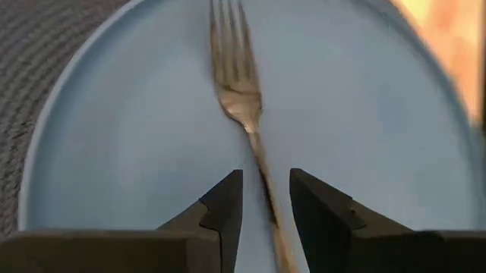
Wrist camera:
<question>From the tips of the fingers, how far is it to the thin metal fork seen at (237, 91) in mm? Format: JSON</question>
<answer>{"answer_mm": 63}</answer>
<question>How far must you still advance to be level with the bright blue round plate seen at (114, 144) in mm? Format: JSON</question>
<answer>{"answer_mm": 20}</answer>
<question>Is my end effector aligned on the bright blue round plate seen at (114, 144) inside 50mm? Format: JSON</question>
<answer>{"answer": false}</answer>
